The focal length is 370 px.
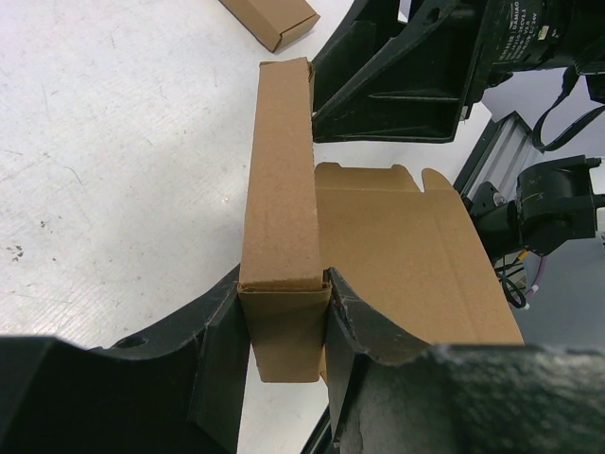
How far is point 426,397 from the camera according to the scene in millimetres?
34

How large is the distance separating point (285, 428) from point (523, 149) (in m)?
0.60

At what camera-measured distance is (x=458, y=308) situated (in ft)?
0.65

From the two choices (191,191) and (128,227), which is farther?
(191,191)

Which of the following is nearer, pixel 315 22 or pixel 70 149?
pixel 70 149

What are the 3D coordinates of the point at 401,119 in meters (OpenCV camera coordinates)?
(0.057, -0.063, 0.210)

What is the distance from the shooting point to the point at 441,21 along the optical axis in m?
0.17

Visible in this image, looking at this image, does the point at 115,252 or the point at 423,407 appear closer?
the point at 423,407

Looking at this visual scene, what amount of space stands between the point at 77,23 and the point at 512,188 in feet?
2.00

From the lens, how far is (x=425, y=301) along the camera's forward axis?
0.20m

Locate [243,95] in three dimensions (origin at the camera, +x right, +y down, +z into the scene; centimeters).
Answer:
(-6.2, -14.7, 40.0)

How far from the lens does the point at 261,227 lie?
0.380ft

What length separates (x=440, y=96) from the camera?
20.2 cm

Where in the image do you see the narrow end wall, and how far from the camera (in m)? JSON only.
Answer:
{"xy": [285, 189], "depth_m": 0.124}

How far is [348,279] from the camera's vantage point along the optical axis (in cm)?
20.5

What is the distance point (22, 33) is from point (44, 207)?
0.526 ft

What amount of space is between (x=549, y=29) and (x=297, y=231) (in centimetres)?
21.0

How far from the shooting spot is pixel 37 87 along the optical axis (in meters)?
0.30
